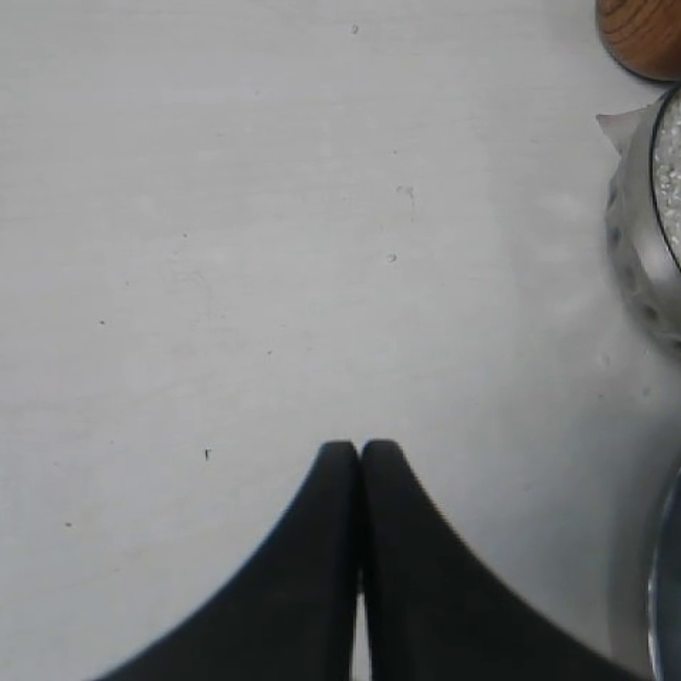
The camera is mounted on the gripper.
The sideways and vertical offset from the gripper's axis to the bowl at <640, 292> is 11.5 centimetres right and 2.1 centimetres down.
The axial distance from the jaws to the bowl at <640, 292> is 16.7 centimetres.
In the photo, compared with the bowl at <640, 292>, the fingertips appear lower.
